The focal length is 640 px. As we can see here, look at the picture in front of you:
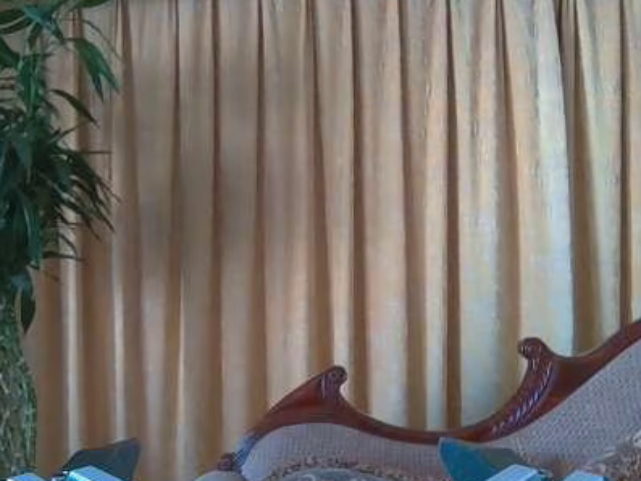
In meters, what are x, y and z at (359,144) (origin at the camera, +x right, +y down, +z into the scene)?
(0.138, -0.354, 2.448)

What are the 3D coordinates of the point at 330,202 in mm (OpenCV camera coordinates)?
(31, -138, 2425)

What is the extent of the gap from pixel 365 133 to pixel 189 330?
1000 mm

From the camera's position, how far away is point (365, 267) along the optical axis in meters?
2.401

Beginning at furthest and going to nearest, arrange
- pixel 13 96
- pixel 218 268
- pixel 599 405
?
pixel 218 268
pixel 13 96
pixel 599 405

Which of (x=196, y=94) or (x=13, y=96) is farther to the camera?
(x=196, y=94)

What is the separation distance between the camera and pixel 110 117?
8.125ft

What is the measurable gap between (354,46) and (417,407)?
136.9cm

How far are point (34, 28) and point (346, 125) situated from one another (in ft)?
3.689

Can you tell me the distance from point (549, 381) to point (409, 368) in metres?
0.613

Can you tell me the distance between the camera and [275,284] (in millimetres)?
2408

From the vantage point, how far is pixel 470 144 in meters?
2.424

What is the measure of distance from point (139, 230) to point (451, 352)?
126.8cm

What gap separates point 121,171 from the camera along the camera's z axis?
8.057 feet

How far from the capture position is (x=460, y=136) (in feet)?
7.983

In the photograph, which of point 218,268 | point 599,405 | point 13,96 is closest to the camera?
point 599,405

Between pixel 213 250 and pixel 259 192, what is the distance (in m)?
0.281

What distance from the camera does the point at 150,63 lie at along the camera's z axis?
2.496 meters

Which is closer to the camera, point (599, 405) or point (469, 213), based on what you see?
point (599, 405)

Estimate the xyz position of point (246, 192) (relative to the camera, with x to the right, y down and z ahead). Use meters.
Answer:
(-0.288, -0.179, 2.444)

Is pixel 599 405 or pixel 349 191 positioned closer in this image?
pixel 599 405

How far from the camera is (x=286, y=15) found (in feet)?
8.207

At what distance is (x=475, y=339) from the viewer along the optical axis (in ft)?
7.688
